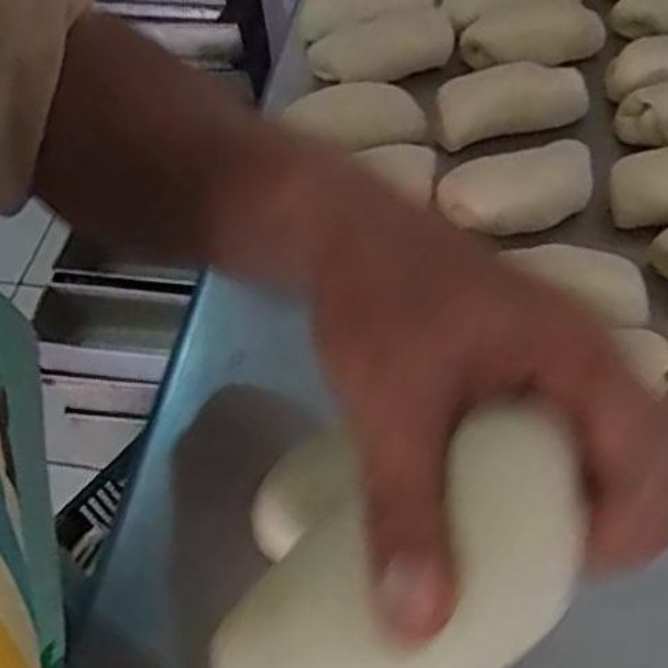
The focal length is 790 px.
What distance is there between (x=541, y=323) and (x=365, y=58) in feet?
1.949

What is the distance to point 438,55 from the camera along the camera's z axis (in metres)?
0.665

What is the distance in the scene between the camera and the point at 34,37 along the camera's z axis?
0.319 metres

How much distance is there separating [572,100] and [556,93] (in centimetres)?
1.4

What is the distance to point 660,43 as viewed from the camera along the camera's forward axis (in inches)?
24.08

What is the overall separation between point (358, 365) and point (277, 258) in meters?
0.072

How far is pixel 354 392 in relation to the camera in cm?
20.7

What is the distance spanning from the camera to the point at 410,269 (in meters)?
0.219

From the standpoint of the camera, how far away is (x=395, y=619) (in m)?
0.185

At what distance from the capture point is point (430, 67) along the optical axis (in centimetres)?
67.0

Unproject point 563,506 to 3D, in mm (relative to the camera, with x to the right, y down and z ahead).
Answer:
(54, 41, 186)

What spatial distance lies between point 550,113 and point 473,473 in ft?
1.511

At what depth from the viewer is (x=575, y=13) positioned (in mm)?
657

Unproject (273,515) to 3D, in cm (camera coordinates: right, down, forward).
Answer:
(-2.2, 6.6, 29.0)

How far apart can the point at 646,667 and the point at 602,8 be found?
0.543 metres

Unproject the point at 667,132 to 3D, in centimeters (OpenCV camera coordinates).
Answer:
(24.2, -14.6, 56.9)

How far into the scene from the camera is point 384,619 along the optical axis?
7.36 inches
